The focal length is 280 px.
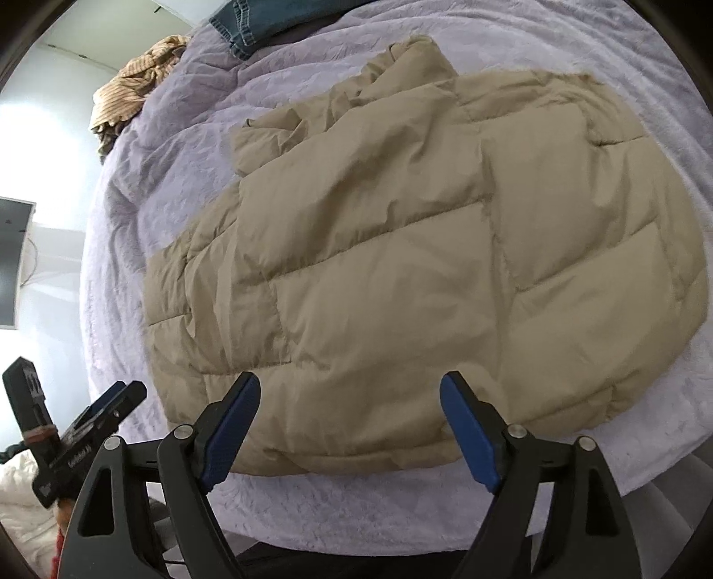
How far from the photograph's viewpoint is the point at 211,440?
64 mm

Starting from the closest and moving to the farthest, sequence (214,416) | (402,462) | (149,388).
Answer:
(214,416)
(402,462)
(149,388)

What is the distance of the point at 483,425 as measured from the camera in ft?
0.230

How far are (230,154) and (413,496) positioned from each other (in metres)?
0.480

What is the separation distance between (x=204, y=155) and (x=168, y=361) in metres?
0.335

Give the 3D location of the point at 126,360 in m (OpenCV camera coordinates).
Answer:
(-0.483, 0.130, 0.424)

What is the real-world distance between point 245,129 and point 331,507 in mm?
431

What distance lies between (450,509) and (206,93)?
72.0 cm

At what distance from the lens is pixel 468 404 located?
81 millimetres

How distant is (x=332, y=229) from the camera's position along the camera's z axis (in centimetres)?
17.0

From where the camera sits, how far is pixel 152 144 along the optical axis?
388 millimetres

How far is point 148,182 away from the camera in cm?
40.1

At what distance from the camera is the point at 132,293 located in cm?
40.2

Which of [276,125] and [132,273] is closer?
[276,125]

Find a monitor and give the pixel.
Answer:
[11, 263]

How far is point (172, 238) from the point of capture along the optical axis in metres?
0.360

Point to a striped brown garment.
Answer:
(134, 94)

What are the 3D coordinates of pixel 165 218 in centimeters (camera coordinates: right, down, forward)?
(-32.5, -14.5, 37.9)

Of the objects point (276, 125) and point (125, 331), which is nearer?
point (276, 125)
